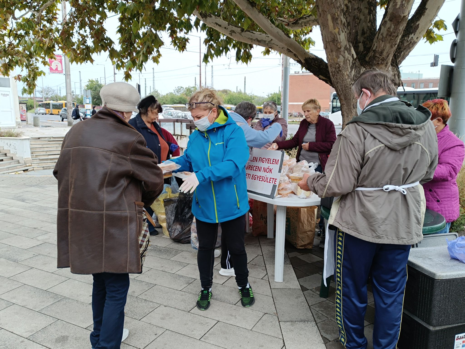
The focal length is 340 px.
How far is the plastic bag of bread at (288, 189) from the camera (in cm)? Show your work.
Edges: (278, 189), (295, 187)
Real span ≈ 18.2 cm
Span in pixels = √((295 - 278)² + (189 - 187)²) = 17 px
Distance = focal length · real span / span in pixels = 340 · 18.2 / 17 = 364.0 cm
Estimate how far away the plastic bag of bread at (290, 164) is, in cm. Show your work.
Edges: (282, 163), (296, 163)
Real span ≈ 15.8 cm
Span in pixels = 296 - 282 = 14 px
Distance = focal length · real span / span in pixels = 340 · 15.8 / 14 = 383.7 cm
